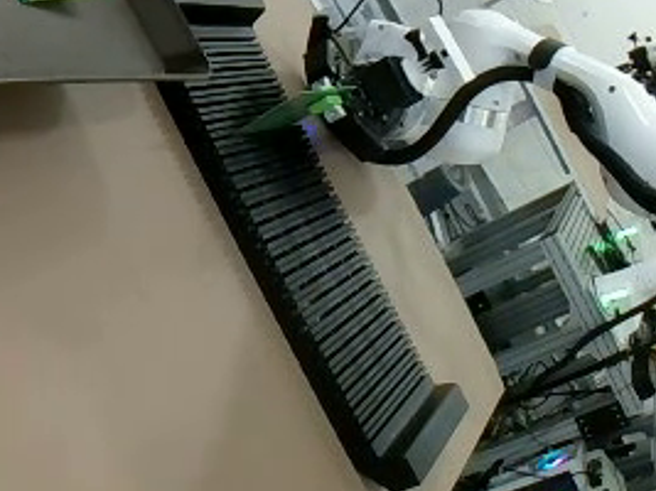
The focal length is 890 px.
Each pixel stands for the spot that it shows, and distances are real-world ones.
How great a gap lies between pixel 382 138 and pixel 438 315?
0.719ft

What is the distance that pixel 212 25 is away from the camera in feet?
2.687

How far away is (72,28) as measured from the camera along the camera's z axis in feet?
1.901

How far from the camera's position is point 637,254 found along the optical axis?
291.3cm

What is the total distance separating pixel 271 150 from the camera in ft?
2.675

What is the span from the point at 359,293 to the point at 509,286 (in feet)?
6.616

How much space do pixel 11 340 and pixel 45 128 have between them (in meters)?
0.170

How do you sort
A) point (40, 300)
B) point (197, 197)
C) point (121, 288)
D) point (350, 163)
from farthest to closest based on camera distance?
point (350, 163) → point (197, 197) → point (121, 288) → point (40, 300)

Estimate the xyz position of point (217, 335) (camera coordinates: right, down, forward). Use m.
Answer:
(-0.082, 0.066, 0.654)

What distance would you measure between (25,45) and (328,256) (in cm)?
37.5

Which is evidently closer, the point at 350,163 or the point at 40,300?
the point at 40,300

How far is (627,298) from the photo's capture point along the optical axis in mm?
2683

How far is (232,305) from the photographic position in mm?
687

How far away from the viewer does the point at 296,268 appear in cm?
75.8

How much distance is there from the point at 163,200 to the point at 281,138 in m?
0.196

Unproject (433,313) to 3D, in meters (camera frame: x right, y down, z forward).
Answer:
(0.121, 0.077, 1.017)

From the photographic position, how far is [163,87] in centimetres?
73.7

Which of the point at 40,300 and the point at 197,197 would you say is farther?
the point at 197,197

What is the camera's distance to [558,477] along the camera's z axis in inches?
108.53

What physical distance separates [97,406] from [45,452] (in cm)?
5.7

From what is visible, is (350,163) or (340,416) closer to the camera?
(340,416)

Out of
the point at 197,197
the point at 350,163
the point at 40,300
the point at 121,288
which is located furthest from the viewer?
the point at 350,163

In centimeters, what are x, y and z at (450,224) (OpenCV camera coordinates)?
(42.4, -7.4, 306.0)
